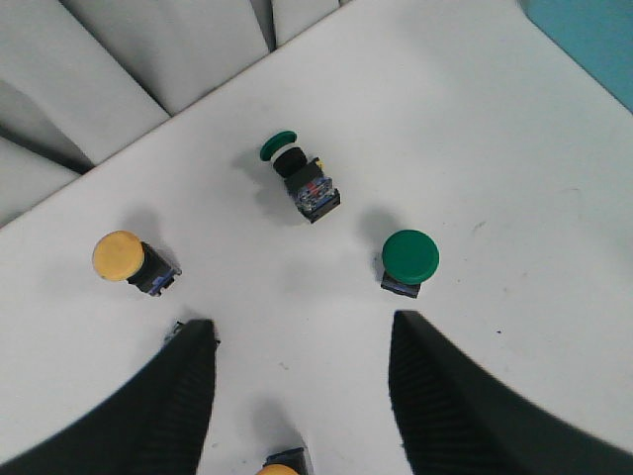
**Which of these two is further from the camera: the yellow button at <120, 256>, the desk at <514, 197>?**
The desk

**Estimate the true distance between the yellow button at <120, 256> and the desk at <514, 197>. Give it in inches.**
13 inches

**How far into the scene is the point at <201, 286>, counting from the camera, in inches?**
17 inches

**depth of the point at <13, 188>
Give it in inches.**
17 inches

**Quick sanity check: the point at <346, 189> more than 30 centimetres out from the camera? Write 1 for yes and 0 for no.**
1

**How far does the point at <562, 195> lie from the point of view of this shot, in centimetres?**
41 centimetres

